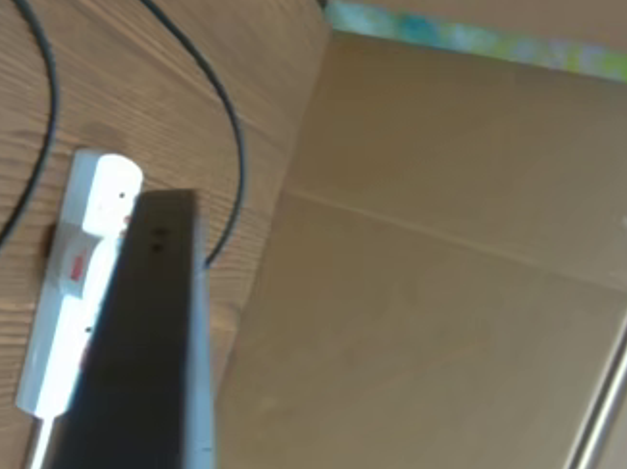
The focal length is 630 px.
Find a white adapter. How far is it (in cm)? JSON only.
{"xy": [106, 175], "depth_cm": 44.6}
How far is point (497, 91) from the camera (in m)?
0.72
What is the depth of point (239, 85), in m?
0.63
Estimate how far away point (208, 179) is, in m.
0.64
